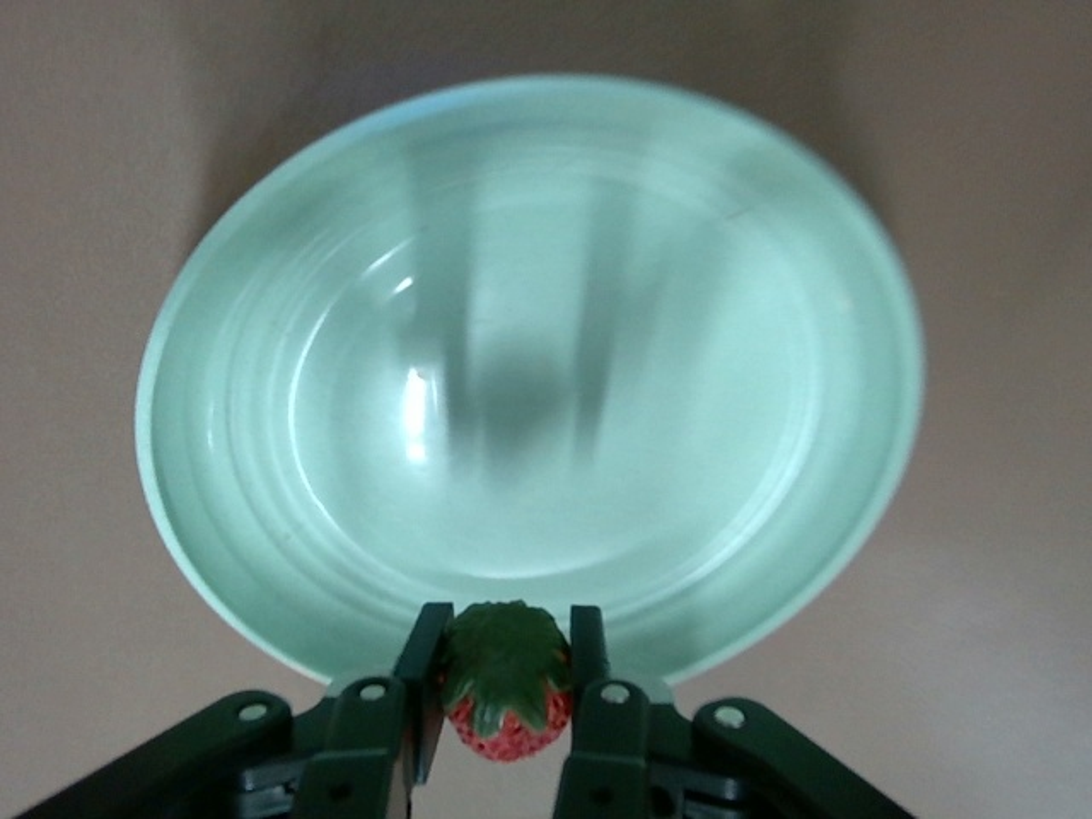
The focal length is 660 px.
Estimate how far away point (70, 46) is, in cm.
13.1
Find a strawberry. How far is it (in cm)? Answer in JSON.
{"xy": [507, 681], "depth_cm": 12.8}
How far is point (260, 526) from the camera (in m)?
0.193
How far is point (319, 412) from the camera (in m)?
0.181
